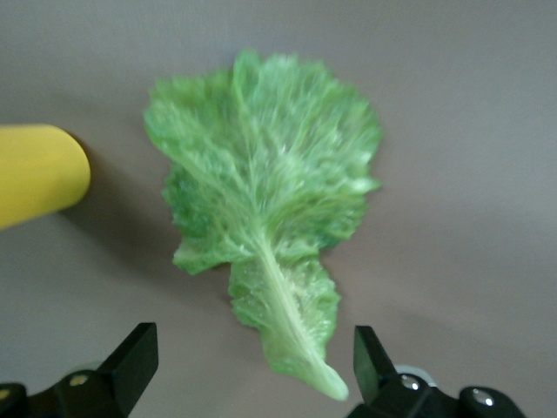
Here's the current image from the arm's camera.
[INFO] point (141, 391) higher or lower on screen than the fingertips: lower
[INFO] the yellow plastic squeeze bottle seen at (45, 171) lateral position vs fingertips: 4.1 inches to the left
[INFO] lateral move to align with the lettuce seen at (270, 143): 0.2 inches to the right
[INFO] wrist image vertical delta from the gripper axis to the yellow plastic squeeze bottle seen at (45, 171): 3.1 inches up
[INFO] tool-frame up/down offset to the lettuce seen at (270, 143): 3.6 inches up
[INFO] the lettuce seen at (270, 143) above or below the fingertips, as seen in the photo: above
